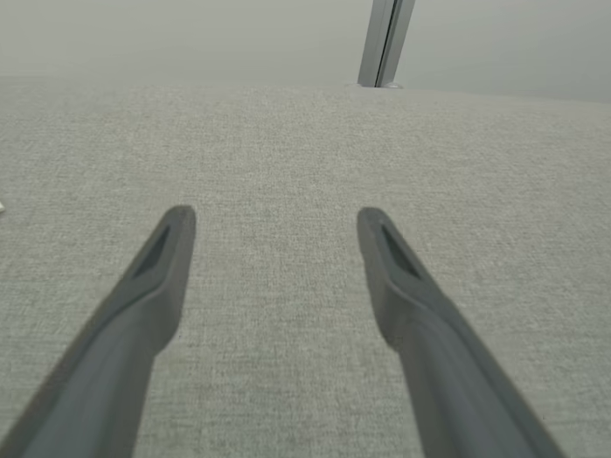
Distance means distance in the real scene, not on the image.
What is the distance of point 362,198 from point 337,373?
4.11 inches

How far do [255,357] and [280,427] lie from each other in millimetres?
27

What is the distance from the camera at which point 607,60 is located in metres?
0.679

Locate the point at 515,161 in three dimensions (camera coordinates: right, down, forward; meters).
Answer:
(0.140, -0.045, 0.288)

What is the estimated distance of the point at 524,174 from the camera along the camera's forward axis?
0.276 meters

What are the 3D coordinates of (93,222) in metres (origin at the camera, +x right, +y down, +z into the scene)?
(-0.106, -0.003, 0.211)

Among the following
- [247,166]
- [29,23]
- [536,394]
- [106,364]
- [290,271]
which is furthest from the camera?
[29,23]

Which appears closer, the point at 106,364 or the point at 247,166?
the point at 106,364

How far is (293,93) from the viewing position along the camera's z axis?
13.71 inches

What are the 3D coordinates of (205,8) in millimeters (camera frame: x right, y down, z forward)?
(-140, -311, 576)

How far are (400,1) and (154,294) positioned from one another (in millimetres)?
652

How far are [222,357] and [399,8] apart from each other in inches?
23.84

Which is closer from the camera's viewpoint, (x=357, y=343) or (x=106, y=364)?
(x=106, y=364)

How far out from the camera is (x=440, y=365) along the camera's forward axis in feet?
0.225

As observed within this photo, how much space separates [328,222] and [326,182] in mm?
35

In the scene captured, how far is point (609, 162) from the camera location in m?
0.302

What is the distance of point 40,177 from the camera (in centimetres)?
23.4

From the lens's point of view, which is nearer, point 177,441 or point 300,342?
point 177,441

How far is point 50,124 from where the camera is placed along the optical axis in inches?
11.06

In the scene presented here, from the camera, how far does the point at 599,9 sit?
2.049 ft

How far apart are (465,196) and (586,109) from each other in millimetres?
219

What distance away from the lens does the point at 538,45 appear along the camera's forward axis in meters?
0.657

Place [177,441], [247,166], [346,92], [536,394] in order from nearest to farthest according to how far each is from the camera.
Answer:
[177,441]
[536,394]
[247,166]
[346,92]
